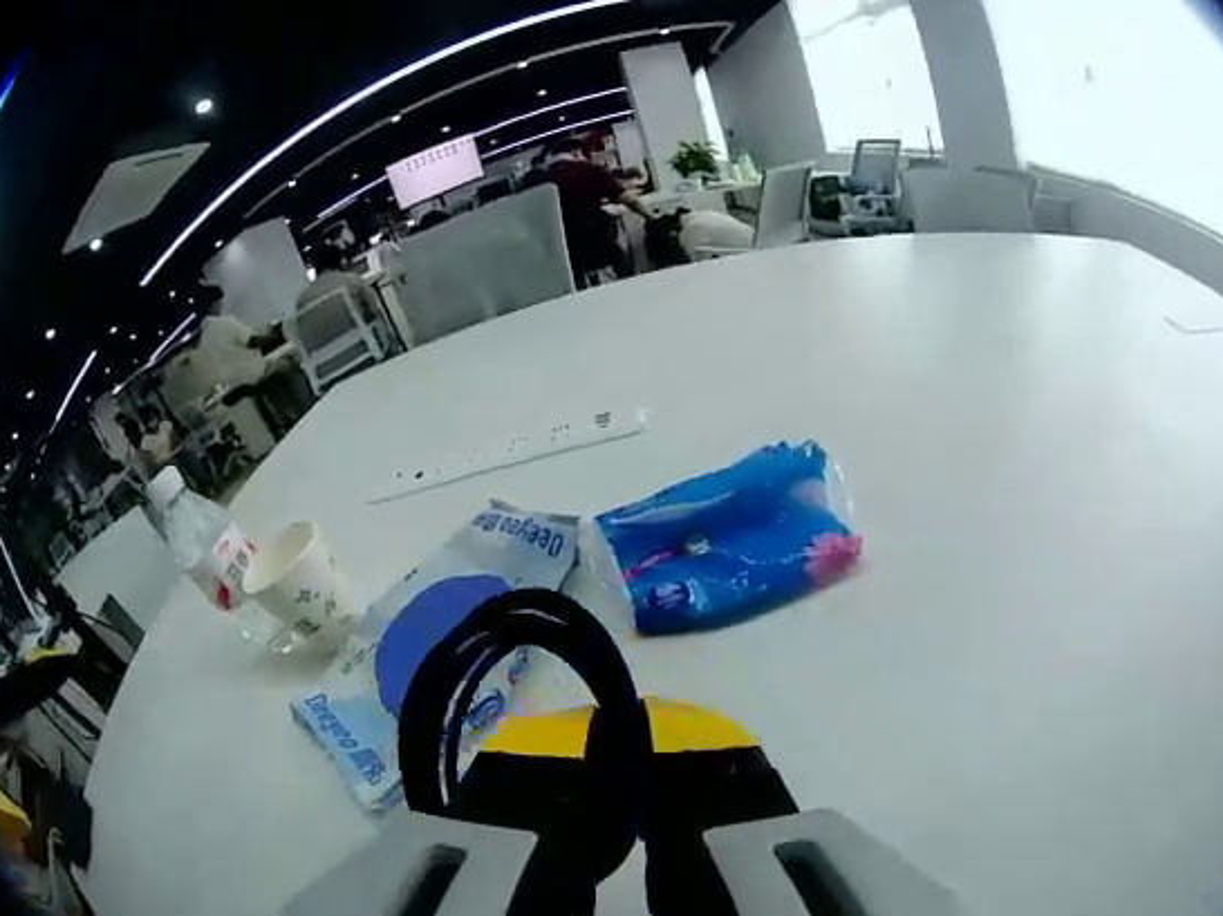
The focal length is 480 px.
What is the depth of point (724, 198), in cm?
277.8
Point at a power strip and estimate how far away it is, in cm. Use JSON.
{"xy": [516, 453], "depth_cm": 46.1}
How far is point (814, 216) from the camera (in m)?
2.22
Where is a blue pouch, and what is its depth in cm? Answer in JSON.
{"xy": [731, 536], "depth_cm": 25.9}
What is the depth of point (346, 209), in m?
4.39
